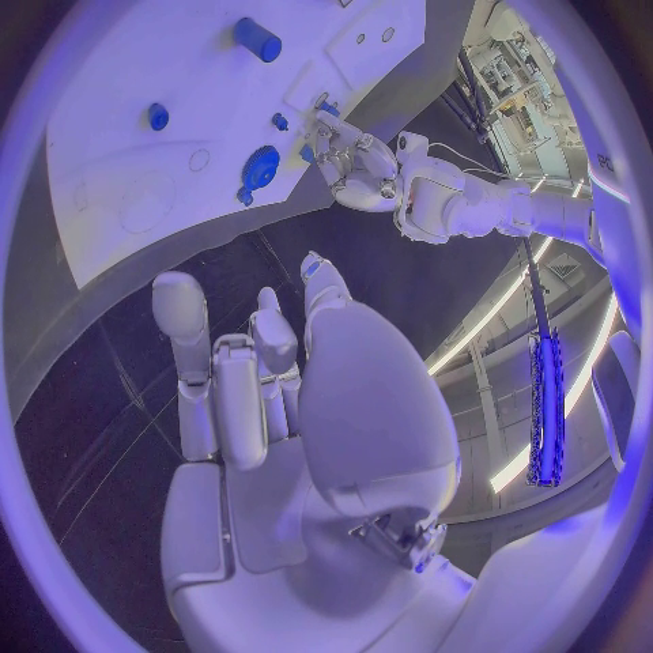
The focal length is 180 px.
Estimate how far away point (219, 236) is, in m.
0.286
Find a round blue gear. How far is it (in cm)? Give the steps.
Location: (261, 166)
Endpoints: (250, 190), (272, 146)
Apparent size = sqrt((272 - 250)^2 + (190 - 146)^2) = 49 px
True size: about 5.8 cm
Depth = focal length * true size / apparent size = 180 * 5.8 / 49 = 21.3 cm
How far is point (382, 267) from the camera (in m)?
1.000
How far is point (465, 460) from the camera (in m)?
1.909
